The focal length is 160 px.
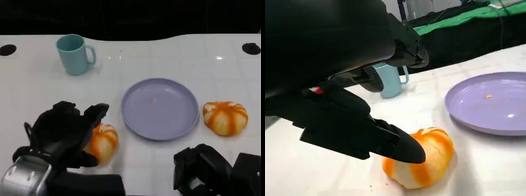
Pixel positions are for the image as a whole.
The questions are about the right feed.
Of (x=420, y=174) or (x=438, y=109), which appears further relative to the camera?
(x=438, y=109)

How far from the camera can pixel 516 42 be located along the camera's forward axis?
0.774 m

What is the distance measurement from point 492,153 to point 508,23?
30.51 inches

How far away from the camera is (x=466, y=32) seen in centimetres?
77.4

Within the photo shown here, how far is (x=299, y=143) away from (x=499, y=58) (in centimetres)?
61.7

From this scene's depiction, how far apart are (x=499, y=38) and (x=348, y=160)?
2.826 ft

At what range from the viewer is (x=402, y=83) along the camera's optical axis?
0.480m

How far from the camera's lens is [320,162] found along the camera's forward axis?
1.003 ft

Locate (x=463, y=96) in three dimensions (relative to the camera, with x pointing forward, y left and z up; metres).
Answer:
(0.351, -0.144, 0.005)

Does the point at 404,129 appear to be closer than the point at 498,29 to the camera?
Yes

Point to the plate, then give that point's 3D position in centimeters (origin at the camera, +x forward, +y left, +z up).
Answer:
(493, 122), at (26.5, -15.9, -4.0)

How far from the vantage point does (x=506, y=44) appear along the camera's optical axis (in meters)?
0.782

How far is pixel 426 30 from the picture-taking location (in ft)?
2.640

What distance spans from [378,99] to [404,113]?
0.138 m

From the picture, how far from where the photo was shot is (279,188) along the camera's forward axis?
0.275 m

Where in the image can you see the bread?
(422, 163)

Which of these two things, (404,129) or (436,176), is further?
(404,129)

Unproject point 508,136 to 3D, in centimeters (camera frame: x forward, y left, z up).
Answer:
(23.6, -16.5, -5.6)

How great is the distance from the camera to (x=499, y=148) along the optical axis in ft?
0.728
